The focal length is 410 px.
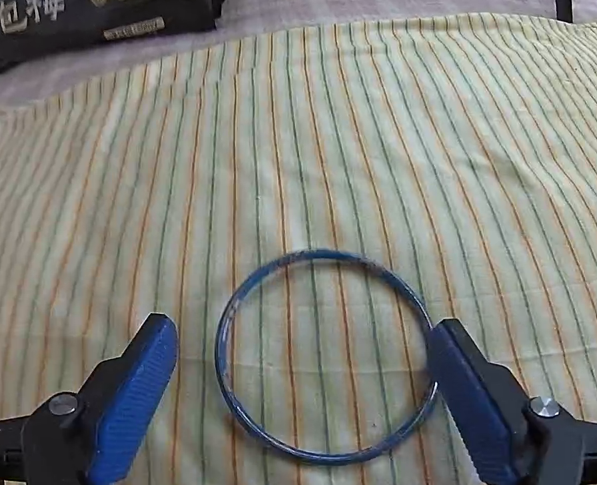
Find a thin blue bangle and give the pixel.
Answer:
[318, 253]

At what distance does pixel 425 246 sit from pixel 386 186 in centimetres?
3.1

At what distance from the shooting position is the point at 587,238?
136 millimetres

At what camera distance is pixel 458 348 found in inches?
3.77

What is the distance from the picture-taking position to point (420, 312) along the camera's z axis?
12.9 centimetres

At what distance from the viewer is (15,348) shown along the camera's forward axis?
0.13 meters

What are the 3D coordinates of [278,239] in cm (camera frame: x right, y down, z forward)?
(-0.7, -0.1, 14.8)

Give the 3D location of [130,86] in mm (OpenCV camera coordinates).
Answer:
(-96, -88, 209)

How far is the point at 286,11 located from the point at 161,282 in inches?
8.38

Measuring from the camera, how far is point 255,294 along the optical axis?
0.448 ft

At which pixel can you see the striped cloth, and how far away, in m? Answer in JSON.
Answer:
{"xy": [364, 128], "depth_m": 0.177}

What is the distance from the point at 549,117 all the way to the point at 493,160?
55mm

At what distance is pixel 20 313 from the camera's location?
134 millimetres

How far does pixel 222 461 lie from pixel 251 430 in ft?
0.04

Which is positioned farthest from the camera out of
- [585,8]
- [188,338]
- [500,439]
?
[585,8]

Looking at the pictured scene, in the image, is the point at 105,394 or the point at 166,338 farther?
the point at 166,338

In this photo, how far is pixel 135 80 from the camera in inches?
8.29

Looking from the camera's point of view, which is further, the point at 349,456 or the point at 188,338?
the point at 188,338

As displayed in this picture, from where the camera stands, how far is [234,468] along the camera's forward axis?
105mm
